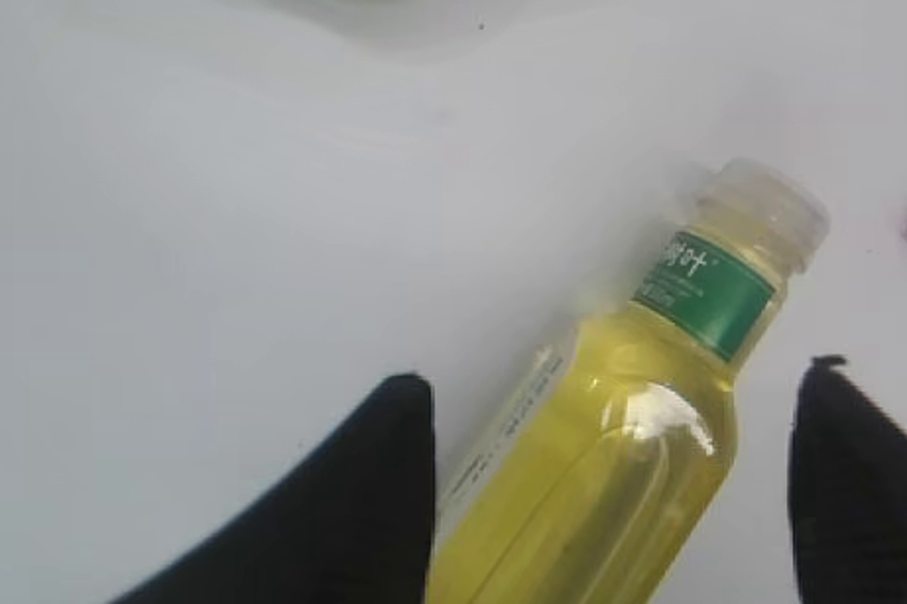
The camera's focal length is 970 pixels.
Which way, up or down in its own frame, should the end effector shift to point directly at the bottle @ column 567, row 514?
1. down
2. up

1.

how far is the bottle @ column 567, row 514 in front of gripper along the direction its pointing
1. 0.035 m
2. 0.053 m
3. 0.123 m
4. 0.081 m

3.

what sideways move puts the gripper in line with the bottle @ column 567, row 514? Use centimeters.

left 1.1 cm

